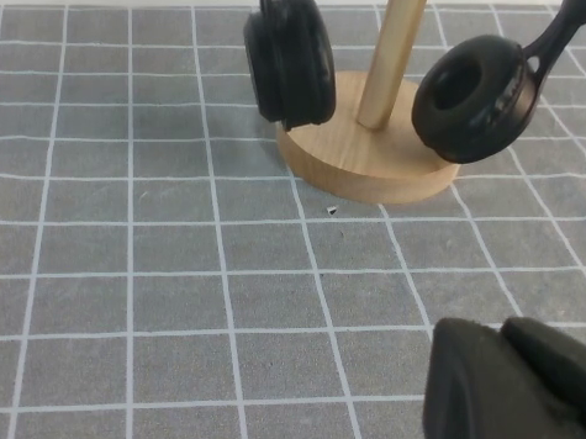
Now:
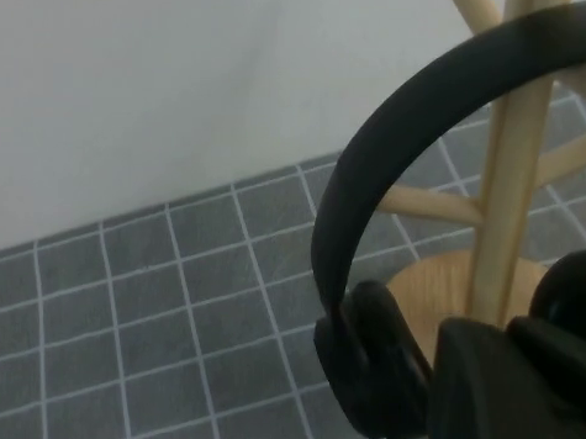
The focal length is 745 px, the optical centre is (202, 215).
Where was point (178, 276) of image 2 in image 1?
[126, 55]
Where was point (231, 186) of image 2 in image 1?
[191, 7]
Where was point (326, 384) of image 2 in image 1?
[234, 139]
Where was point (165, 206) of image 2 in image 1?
[129, 7]
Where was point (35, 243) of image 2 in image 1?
[2, 5]
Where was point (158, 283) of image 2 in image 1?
[107, 54]
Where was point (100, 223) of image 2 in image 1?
[67, 5]
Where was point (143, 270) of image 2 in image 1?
[96, 44]
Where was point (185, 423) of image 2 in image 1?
[105, 139]
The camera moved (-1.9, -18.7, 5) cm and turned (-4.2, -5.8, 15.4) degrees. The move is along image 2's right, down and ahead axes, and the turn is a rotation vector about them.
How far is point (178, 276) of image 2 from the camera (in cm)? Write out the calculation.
Same point in image 1: (126, 55)
Lens distortion: small
Without the rotation = (126, 55) rotated by (4.2, 5.8, -15.4) degrees = (153, 15)
Disparity in y = 15 − 276 = -261 px
Pixels from centre = 15 − 215 = -200 px
Depth = (focal length × move down − pixels from centre × move ahead) / disparity = (745 × (-18.7) − (-200) × 5) / (-261) = (-13931.5 − (-1000)) / (-261) = -12931.5 / (-261) = 49.5 cm
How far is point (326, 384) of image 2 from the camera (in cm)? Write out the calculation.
Same point in image 1: (234, 139)
Lens distortion: small
Without the rotation = (234, 139) rotated by (4.2, 5.8, -15.4) degrees = (281, 67)
Disparity in y = 67 − 384 = -317 px
Pixels from centre = 67 − 215 = -148 px
Depth = (focal length × move down − pixels from centre × move ahead) / disparity = (745 × (-18.7) − (-148) × 5) / (-317) = (-13931.5 − (-740)) / (-317) = -13191.5 / (-317) = 41.6 cm
